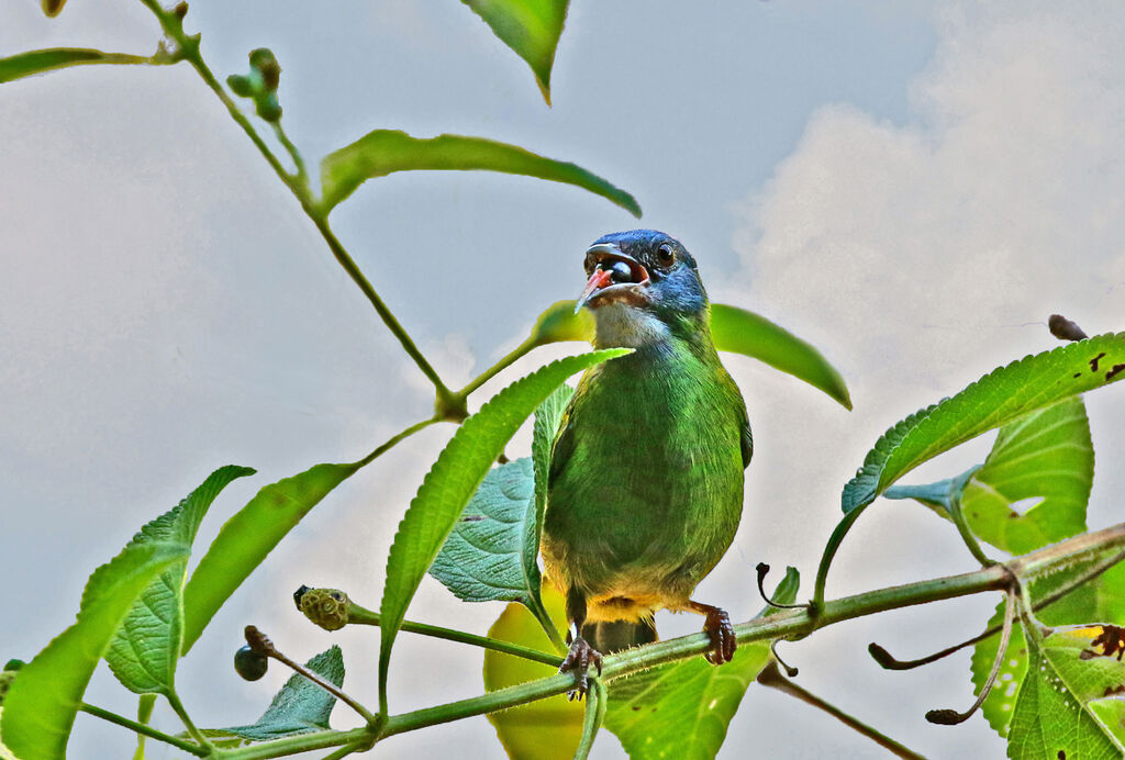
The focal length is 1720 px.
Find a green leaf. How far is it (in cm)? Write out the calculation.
Pixel: (460, 487)
Edge pixels: (379, 693), (592, 351)
Span in pixels = √((592 - 379)² + (693 - 351)²) = 403 px
Actual span ≈ 9.1 cm
Depth = focal length · actual span / span in pixels = 1720 · 9.1 / 403 = 38.8 cm
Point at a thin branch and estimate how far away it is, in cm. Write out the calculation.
Pixel: (991, 675)
Edge pixels: (950, 724), (1015, 595)
Span in pixels = √((1015 - 950)² + (724 - 595)²) = 144 px
Actual span ≈ 3.6 cm
Depth = focal length · actual span / span in pixels = 1720 · 3.6 / 144 = 43.0 cm
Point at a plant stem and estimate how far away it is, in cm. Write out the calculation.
Pixel: (454, 635)
Edge pixels: (347, 613), (561, 660)
Span in pixels = √((561 - 347)² + (660 - 613)²) = 219 px
Actual span ≈ 5.2 cm
Depth = focal length · actual span / span in pixels = 1720 · 5.2 / 219 = 40.8 cm
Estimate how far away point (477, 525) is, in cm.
46.3
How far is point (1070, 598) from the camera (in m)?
0.53
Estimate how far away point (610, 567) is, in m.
0.53
